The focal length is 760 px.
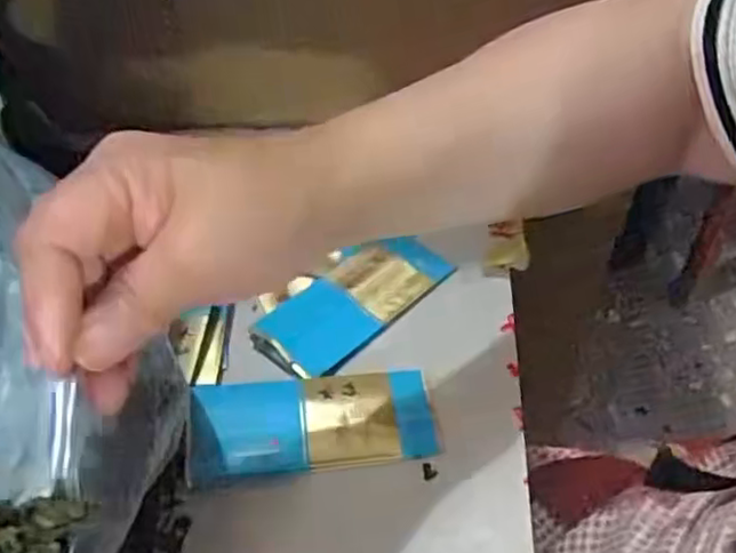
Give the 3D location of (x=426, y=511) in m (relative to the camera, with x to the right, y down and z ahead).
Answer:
(0.028, 0.112, 0.361)

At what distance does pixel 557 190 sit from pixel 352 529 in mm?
183

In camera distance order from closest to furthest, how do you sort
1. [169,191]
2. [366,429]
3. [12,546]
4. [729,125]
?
[12,546], [169,191], [729,125], [366,429]

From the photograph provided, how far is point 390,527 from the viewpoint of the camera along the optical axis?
0.358 meters

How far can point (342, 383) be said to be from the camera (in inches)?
16.17

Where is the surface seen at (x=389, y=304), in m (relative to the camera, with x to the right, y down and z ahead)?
(0.013, 0.017, 0.459)

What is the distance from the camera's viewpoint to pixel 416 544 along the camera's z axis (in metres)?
0.351

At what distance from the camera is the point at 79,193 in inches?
9.19

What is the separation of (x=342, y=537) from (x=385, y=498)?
0.028 metres

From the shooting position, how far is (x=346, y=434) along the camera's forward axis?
38.5 cm

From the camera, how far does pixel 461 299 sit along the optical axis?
473 mm

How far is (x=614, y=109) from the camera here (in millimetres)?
317

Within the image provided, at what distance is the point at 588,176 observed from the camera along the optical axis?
12.90 inches

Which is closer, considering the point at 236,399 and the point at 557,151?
the point at 557,151

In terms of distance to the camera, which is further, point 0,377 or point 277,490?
point 277,490

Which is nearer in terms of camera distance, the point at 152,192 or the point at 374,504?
the point at 152,192

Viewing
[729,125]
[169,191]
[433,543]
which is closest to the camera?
[169,191]

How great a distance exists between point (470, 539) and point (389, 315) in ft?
0.491

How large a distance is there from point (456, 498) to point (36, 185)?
0.876 feet

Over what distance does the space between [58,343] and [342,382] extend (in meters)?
0.200

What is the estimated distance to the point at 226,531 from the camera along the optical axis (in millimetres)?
359

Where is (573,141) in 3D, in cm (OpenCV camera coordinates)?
(8.6, -5.7, 31.9)
